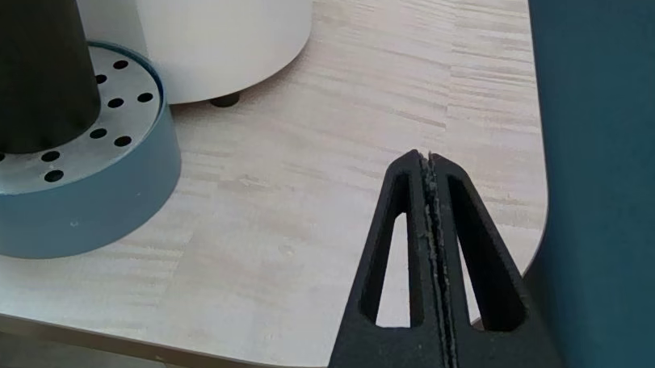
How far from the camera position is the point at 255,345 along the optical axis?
23.5cm

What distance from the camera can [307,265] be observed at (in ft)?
0.868

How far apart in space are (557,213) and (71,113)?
0.582 metres

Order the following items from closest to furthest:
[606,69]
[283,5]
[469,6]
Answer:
[283,5] → [469,6] → [606,69]

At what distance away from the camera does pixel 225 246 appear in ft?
0.899

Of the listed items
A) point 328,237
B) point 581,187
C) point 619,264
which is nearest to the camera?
point 328,237

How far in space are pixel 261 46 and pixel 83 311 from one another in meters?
0.181

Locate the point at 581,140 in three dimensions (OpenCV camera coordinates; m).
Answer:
(0.383, -0.066, 0.744)

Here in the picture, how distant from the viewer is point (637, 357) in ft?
1.685

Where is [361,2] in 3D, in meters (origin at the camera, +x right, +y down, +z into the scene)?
(0.031, -0.157, 0.450)

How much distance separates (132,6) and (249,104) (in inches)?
3.68

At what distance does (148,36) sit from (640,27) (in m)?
1.000

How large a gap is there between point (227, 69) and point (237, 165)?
6.1 centimetres

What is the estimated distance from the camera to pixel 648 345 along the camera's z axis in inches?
20.56

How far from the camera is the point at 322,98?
0.358 meters

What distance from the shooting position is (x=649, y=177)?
0.692 metres

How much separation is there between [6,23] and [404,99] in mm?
231

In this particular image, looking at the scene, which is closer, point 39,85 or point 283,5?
point 39,85

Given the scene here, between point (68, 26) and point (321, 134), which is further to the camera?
point (321, 134)

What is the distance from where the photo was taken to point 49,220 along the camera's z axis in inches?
9.74

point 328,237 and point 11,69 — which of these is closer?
point 11,69

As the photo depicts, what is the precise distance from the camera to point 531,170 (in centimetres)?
31.1

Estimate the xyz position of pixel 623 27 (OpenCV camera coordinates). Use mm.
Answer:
(582, -307, 959)
